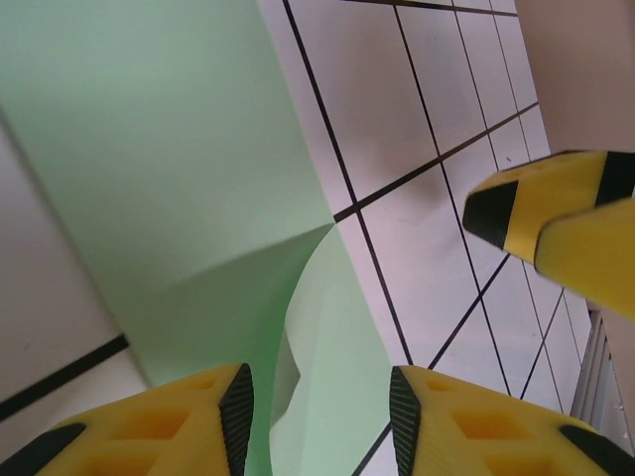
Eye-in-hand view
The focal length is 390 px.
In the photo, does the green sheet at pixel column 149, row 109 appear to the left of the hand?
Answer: yep
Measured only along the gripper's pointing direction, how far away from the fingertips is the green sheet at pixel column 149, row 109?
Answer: 55 mm
